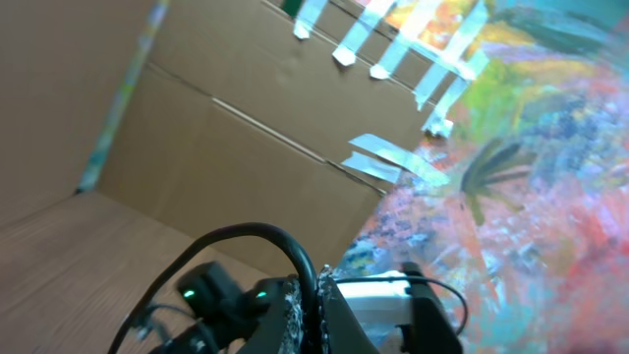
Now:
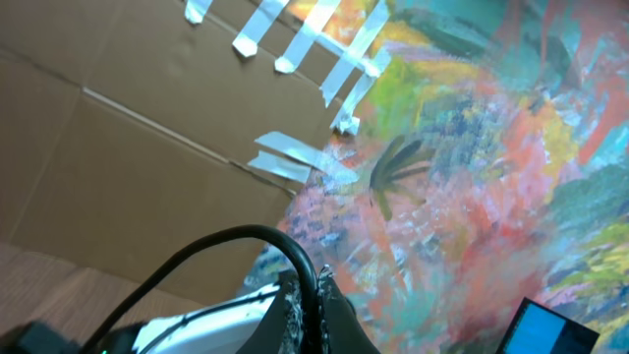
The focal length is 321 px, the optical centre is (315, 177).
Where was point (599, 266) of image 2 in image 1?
out of view
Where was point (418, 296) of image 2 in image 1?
[512, 309]
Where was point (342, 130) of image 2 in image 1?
[434, 132]
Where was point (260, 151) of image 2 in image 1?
[354, 152]
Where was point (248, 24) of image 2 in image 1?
[347, 36]
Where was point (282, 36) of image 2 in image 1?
[378, 45]
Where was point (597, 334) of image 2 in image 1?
out of view
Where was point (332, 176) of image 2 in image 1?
[422, 177]
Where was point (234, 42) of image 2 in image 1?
[334, 53]
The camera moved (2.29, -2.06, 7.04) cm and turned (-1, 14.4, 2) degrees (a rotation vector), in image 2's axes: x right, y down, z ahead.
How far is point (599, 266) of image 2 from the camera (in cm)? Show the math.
Match in image 1: out of view, so can't triangulate
Depth by eye ≈ 143.9 cm
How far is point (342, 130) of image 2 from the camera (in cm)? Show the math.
Match in image 1: (434, 132)
Lens distortion: small
Without the rotation = (434, 132) rotated by (1, -14.4, -2) degrees = (347, 126)
Shift in x = 347 - 342 = 5 px, too small to triangulate
Depth by eye ≈ 94.4 cm
